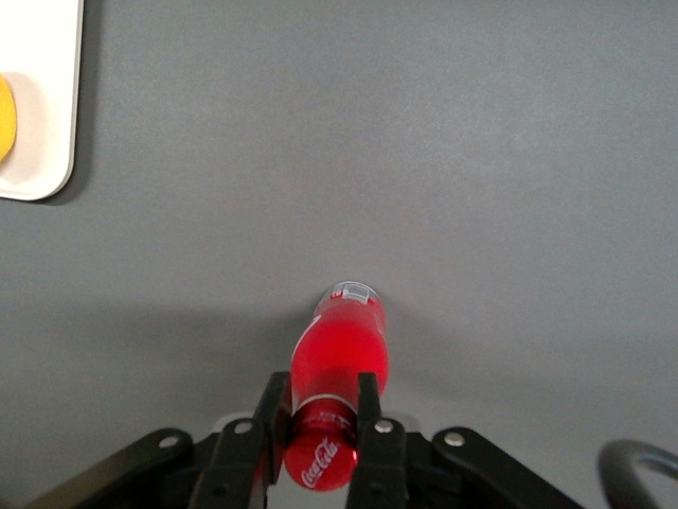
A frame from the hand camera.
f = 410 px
[request] What's the camera depth reading for pixel (273, 145)?
(A) 0.309 m (B) 0.643 m
[reply] (A) 0.309 m
[request] Please compare the coke bottle at (339, 356) and pixel (489, 313) and say which is nearer to the camera.
(A) pixel (489, 313) (B) the coke bottle at (339, 356)
[reply] (B) the coke bottle at (339, 356)
[request] Tell me the depth offset from pixel (338, 331) to pixel (313, 239).
(A) 0.117 m (B) 0.063 m
[reply] (A) 0.117 m
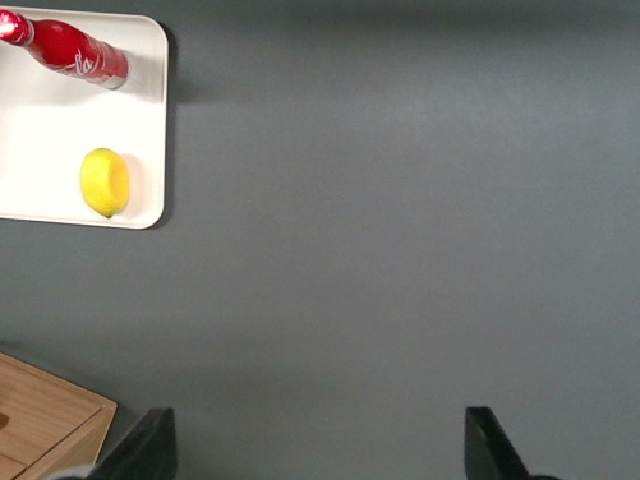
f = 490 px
[request] What's the camera depth reading for the tray at (8, 132)?
(A) 2.925 m (B) 1.391 m (C) 0.662 m
[reply] (C) 0.662 m
